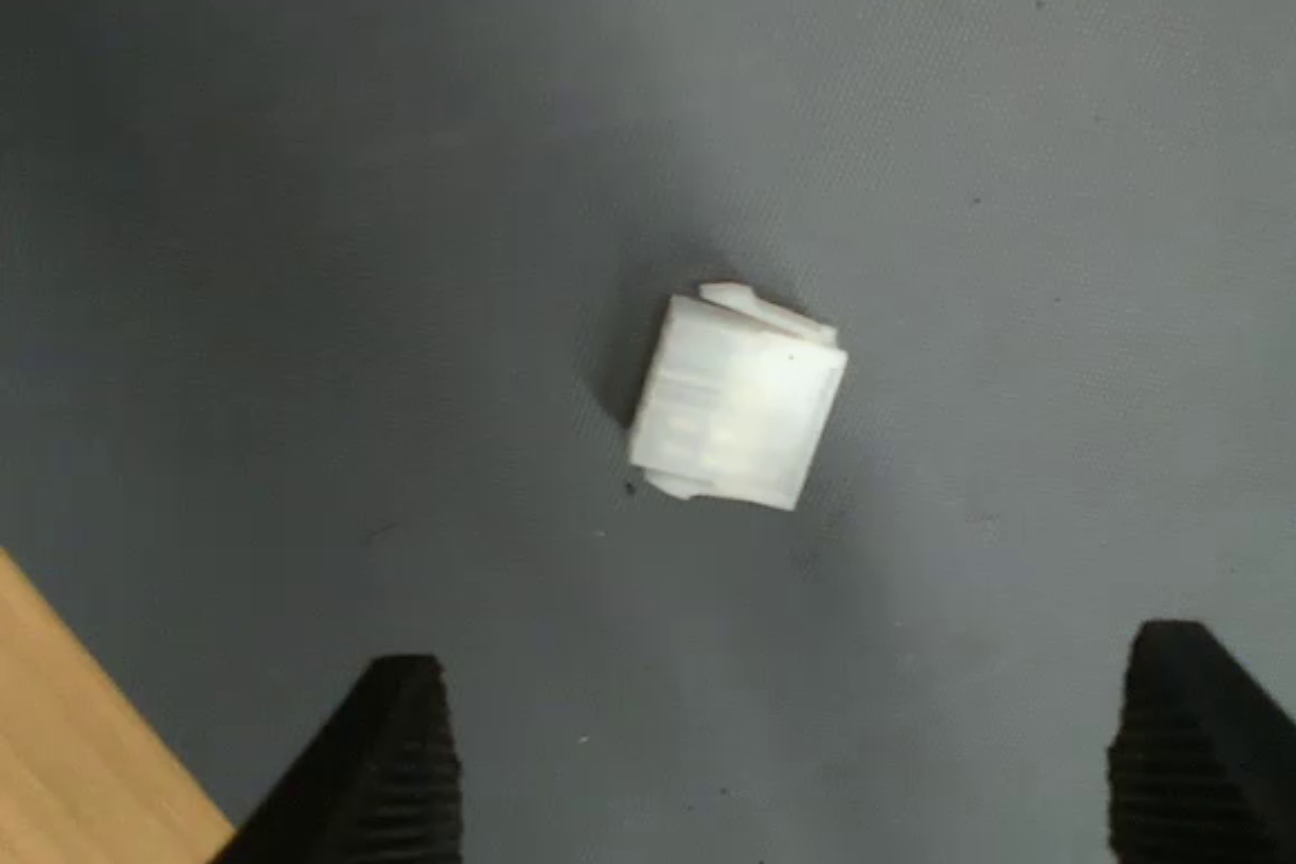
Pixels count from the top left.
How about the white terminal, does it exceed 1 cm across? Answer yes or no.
yes

